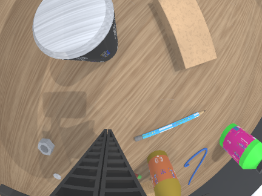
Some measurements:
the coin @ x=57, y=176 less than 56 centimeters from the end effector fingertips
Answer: Yes.
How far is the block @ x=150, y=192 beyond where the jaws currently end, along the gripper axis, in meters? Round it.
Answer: Approx. 0.05 meters.
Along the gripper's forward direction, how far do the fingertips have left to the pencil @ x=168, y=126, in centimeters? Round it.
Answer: Approx. 8 centimeters.
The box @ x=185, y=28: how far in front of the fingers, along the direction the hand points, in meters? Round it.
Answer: Approx. 0.06 meters.
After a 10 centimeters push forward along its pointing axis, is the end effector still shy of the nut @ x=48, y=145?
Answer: No.
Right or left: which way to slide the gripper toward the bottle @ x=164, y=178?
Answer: Right.
